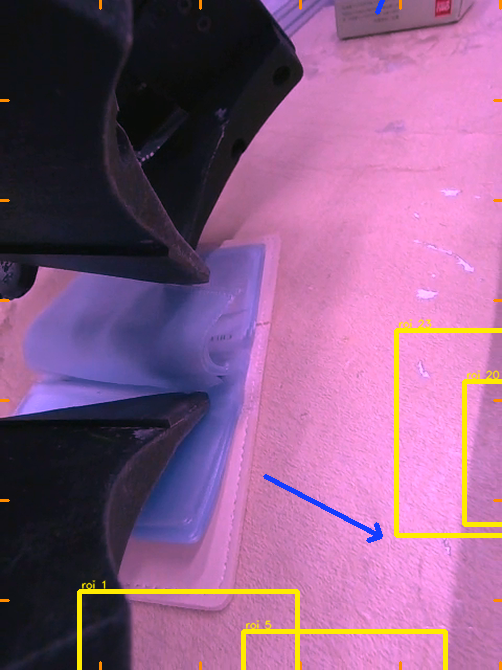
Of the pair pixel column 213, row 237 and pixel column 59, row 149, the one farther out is pixel column 213, row 237.
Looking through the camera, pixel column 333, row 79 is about 33.8 centimetres away.
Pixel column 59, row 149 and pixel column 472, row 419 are 12.5 centimetres apart.
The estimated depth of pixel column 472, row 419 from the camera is 12.2 centimetres.
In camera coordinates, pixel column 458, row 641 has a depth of 9.0 centimetres.
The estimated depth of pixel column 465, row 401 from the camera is 12.6 centimetres.
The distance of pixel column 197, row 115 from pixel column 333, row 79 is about 22.7 centimetres.
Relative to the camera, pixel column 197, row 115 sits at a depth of 17.2 centimetres.
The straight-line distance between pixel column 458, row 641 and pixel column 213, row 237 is 19.6 centimetres.
